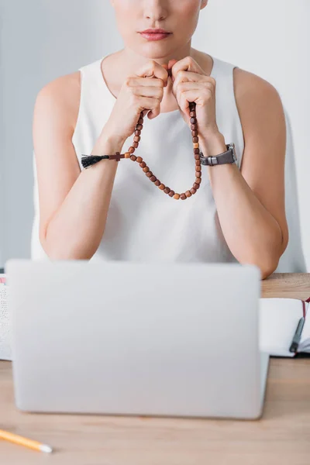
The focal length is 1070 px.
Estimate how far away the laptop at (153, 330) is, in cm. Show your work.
Endpoints: (11, 349), (268, 356)
True size ≈ 37.9 cm
Apparent size = √((268 - 11)² + (356 - 349)²) = 257 px
Distance from the camera = focal length × true size / apparent size = 1070 × 37.9 / 257 = 157.8 cm
